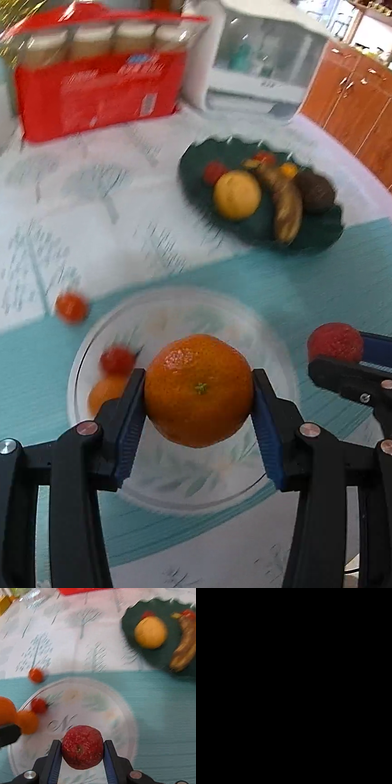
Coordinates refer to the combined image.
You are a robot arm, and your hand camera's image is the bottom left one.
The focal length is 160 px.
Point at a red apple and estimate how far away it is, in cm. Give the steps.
Position in the image: (83, 747)
Opposite edges: (61, 747), (103, 747)
Size in pixels = 103 - 61 = 42 px
Physical size: about 2.9 cm
Depth = focal length * physical size / size in pixels = 160 * 2.9 / 42 = 11.0 cm
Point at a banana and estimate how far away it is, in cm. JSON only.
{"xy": [187, 645], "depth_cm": 20.1}
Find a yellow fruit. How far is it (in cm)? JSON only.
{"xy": [150, 633], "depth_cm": 21.9}
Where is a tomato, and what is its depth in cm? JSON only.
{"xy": [39, 705], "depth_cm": 23.9}
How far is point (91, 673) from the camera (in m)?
0.267
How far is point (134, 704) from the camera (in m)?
0.226
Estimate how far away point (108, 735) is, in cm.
21.5
